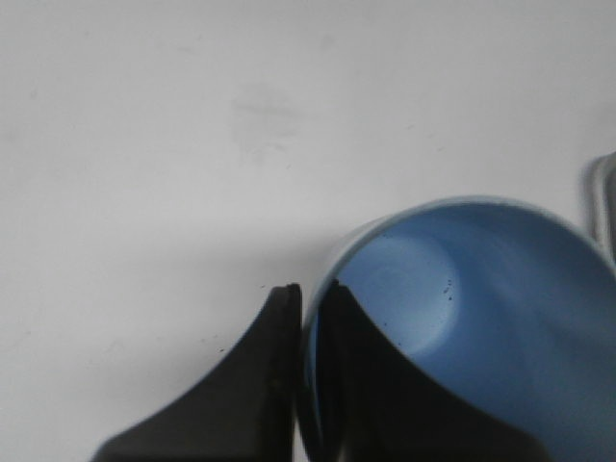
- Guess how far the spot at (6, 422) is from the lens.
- 23.0 centimetres.
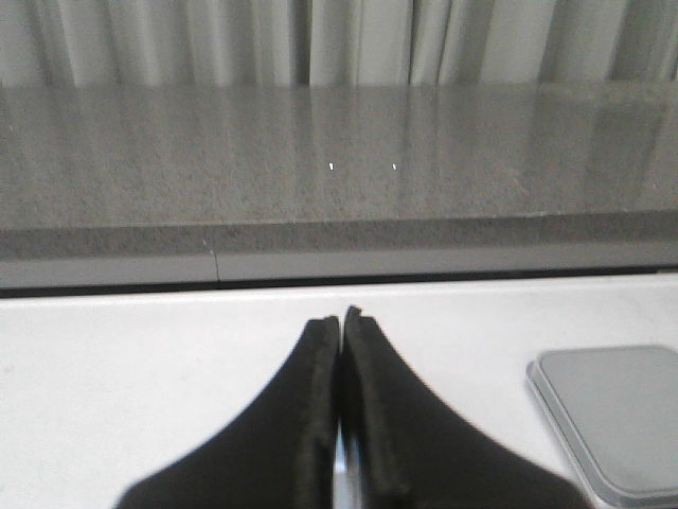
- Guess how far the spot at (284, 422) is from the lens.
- 7.4 centimetres.
